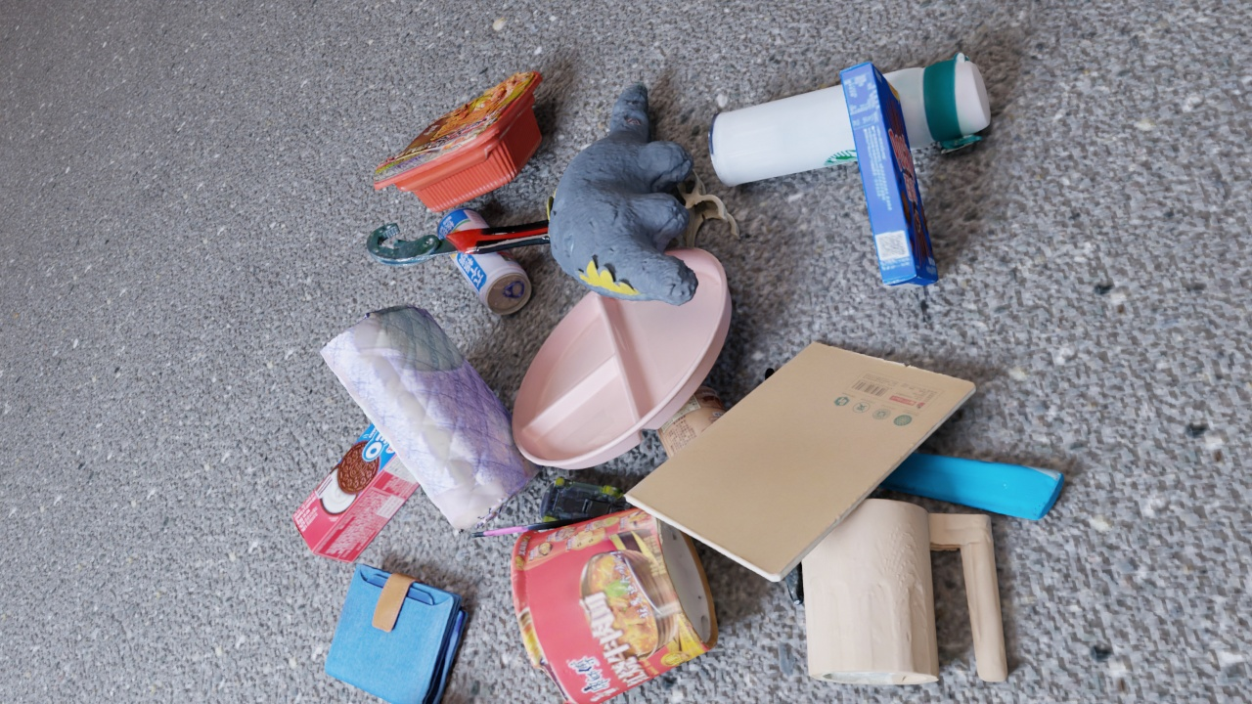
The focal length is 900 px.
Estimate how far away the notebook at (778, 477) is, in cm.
61.9
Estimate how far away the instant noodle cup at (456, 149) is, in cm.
97.1
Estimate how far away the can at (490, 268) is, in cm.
93.1
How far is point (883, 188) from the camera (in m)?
0.649
